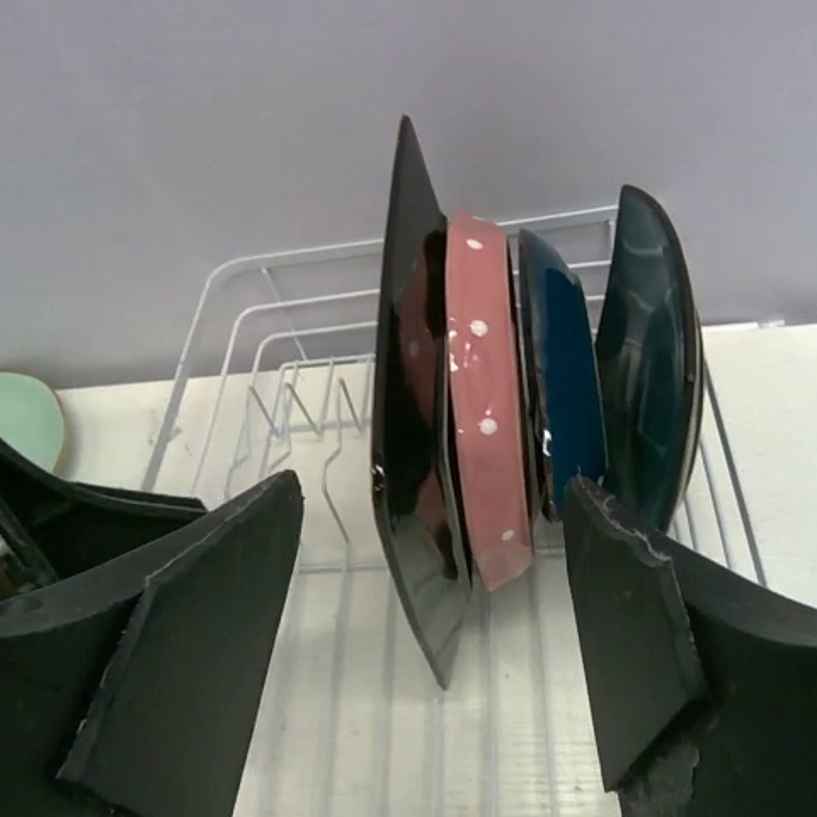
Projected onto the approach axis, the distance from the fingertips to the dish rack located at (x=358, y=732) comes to 1.6 centimeters.
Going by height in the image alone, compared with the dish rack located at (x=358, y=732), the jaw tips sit higher.
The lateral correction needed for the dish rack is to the left.
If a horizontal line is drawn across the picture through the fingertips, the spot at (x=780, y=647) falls below it.
